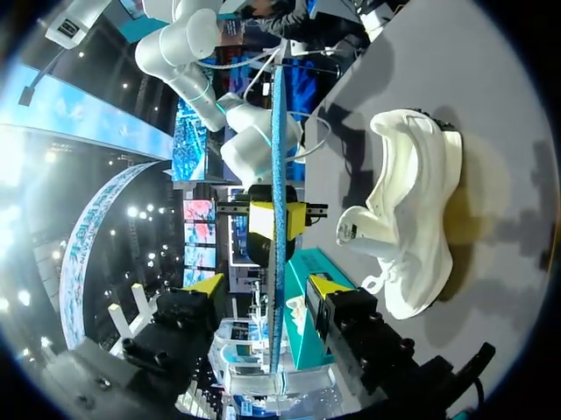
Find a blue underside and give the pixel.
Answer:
(278, 175)

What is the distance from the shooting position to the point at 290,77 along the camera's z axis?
2.064 metres

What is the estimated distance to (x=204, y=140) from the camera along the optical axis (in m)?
2.148

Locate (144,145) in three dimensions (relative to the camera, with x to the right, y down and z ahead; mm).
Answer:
(-3486, -1714, 3880)

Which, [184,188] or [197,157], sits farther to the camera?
[184,188]

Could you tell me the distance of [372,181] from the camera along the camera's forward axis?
14.42 inches

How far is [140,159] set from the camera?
423.6 centimetres

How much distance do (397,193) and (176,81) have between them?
0.557m

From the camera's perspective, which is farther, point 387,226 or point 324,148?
point 324,148

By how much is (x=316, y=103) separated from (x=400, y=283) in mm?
2540

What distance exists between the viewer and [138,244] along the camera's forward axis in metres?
4.319

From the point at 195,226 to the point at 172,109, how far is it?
4331 mm

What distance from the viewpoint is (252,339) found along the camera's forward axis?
4.517 metres

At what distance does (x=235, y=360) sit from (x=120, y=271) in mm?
4097

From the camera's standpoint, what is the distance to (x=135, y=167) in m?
3.864

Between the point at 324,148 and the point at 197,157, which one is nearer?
the point at 324,148

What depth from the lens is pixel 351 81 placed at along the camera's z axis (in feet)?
1.304

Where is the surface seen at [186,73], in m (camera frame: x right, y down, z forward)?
(-0.232, -0.361, 0.350)
